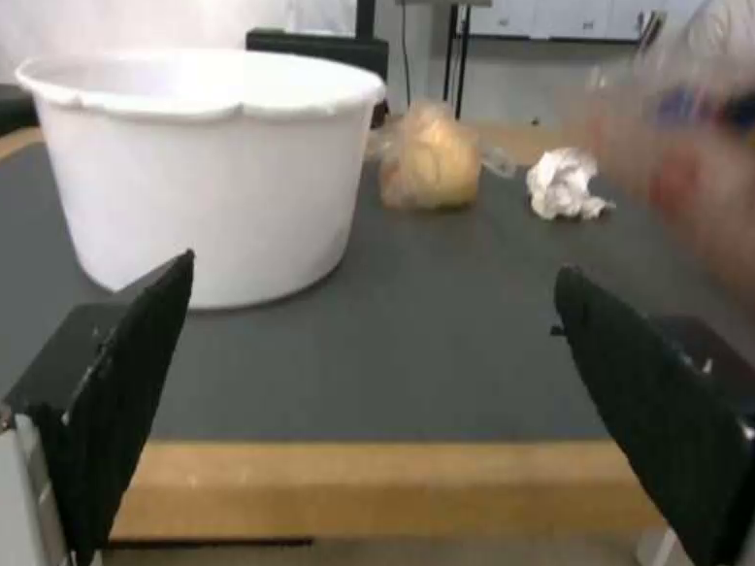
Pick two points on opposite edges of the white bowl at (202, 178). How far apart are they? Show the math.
Actual span ≈ 18.0 cm
Endpoints: (55, 178), (358, 178)
Span in the image = 358 - 55 = 303 px
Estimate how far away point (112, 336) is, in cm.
9.3
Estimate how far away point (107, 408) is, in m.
0.089
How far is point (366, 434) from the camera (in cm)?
21.4
